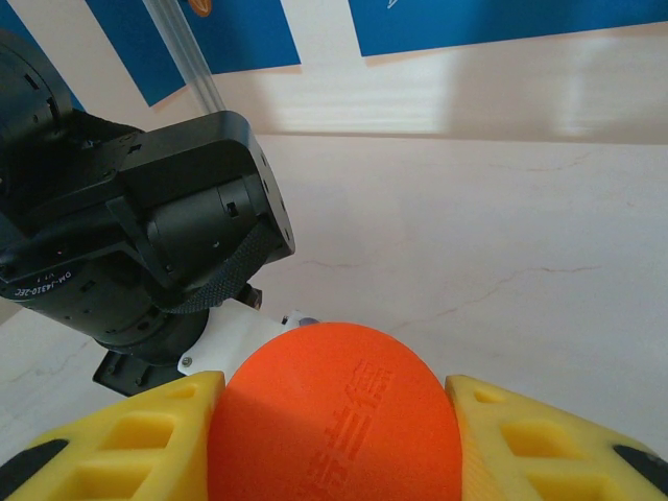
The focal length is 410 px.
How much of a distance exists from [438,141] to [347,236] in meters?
0.23

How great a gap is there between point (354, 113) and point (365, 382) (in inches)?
26.68

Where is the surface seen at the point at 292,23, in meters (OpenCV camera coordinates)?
(-0.063, -0.365, 0.656)

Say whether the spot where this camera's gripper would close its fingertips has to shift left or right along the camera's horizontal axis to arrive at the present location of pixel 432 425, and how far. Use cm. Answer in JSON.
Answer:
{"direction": "right", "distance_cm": 1.8}

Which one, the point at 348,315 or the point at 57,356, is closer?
the point at 348,315

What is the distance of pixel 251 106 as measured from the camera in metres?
0.84

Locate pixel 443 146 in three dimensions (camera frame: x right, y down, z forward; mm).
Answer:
(163, -153, 602)

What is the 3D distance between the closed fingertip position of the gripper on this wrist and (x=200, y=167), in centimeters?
10.6

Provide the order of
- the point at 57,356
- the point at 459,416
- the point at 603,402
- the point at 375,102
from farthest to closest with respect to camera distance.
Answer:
1. the point at 375,102
2. the point at 57,356
3. the point at 603,402
4. the point at 459,416

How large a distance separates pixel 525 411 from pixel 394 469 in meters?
0.03

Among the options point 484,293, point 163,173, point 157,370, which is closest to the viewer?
point 163,173

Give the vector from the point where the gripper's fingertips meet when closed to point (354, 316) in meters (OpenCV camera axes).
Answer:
(0.021, 0.032, 0.315)

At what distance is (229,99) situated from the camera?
870mm

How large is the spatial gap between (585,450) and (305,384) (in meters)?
0.05

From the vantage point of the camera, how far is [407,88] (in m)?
0.62

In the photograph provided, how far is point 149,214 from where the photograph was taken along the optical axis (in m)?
0.17

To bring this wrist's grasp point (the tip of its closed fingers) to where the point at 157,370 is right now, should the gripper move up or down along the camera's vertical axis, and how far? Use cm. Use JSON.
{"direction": "down", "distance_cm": 3.8}

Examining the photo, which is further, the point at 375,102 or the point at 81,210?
the point at 375,102

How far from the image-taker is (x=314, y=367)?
0.08 meters

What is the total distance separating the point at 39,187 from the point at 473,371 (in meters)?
0.31

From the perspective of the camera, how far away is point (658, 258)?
35.4 centimetres

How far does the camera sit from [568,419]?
0.07 meters

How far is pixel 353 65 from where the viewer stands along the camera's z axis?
2.116ft

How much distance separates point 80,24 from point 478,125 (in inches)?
26.10

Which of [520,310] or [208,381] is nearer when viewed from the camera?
[208,381]

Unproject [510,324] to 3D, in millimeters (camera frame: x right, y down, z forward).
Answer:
(153, 63, 350)

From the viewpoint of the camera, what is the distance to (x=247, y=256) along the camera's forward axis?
170 millimetres
